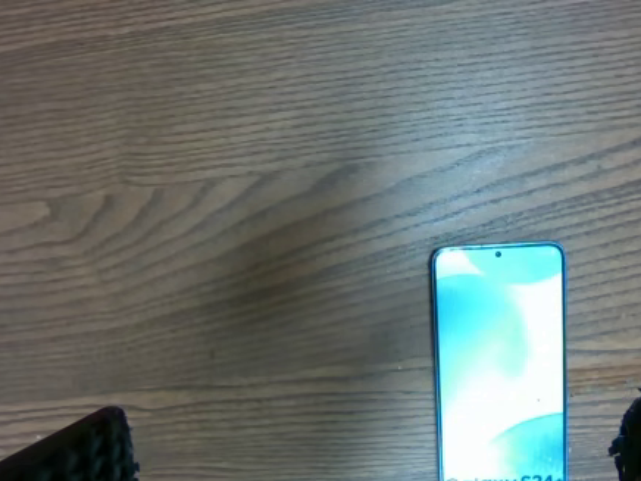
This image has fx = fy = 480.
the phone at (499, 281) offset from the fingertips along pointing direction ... 17.0 cm
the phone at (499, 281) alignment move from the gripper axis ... 7.7 cm right, 5.6 cm down
